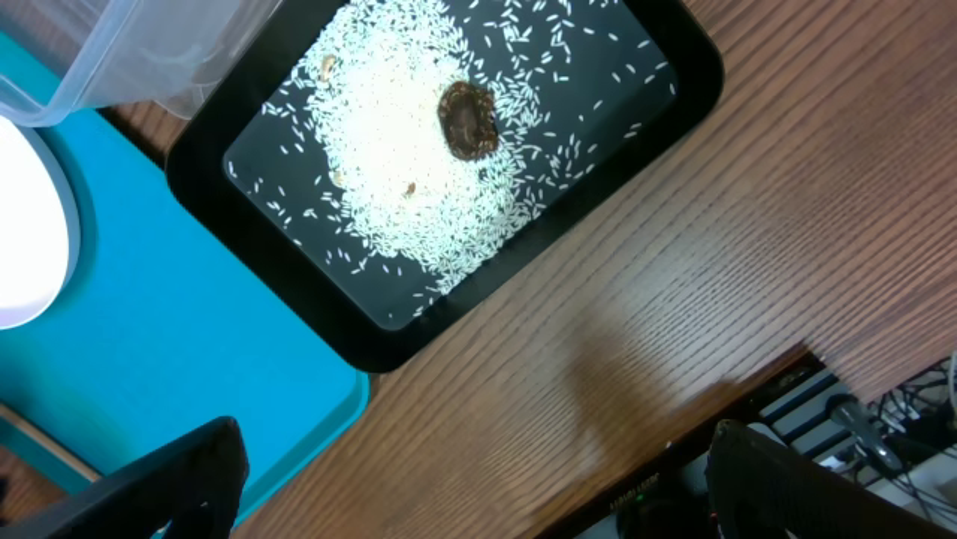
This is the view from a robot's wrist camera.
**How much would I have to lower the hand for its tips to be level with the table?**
22.8cm

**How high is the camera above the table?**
30.4cm

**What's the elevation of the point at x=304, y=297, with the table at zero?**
2.5cm

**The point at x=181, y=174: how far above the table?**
3.4cm

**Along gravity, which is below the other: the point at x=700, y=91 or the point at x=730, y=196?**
the point at x=730, y=196

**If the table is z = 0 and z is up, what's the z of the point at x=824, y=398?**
1.7cm

